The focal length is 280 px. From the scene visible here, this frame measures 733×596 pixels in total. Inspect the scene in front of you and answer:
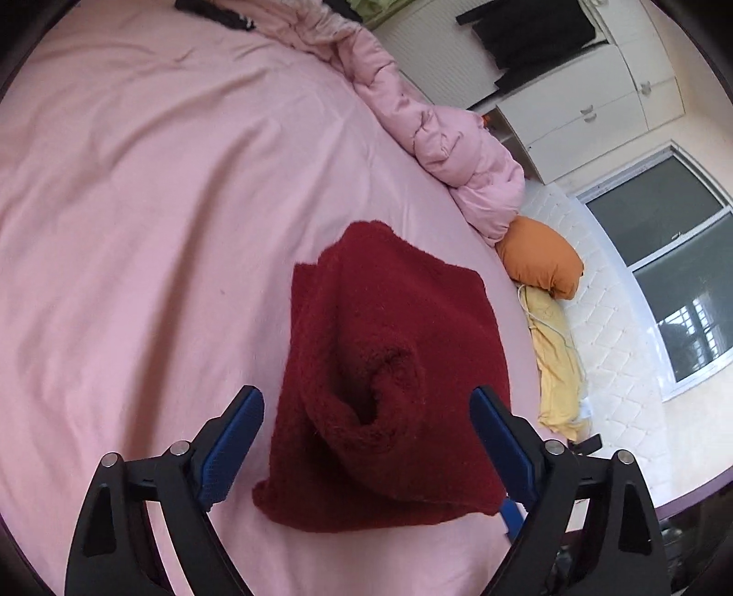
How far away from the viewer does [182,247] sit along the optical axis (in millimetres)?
162

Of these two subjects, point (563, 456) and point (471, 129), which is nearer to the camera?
point (563, 456)

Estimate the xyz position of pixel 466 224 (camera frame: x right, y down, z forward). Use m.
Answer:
(0.297, -0.261, 0.770)

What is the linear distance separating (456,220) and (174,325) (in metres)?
0.712

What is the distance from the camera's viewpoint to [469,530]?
0.267 metres

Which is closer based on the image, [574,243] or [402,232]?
[402,232]

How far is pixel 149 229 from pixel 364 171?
35.8 cm

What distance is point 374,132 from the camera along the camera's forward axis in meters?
0.559

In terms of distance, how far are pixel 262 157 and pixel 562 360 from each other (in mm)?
969

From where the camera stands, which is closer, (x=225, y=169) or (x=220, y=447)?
(x=220, y=447)

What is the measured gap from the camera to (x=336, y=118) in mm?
439

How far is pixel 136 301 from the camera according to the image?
0.415ft

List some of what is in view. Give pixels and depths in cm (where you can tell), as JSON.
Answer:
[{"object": "white wardrobe", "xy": [596, 105]}, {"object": "yellow cloth", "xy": [553, 343], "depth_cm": 79.7}, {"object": "bunched pink duvet", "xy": [459, 151], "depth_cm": 67.9}, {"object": "pink bed sheet", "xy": [138, 229], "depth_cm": 14.0}, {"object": "orange pillow", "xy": [541, 261], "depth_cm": 82.9}, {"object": "dark red knitted sweater", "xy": [389, 321]}]

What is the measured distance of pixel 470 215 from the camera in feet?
2.541

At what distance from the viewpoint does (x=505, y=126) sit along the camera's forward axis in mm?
1288

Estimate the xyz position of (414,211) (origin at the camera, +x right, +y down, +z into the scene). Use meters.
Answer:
(0.094, -0.195, 0.516)

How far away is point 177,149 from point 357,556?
0.379 metres

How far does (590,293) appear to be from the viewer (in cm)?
101.6
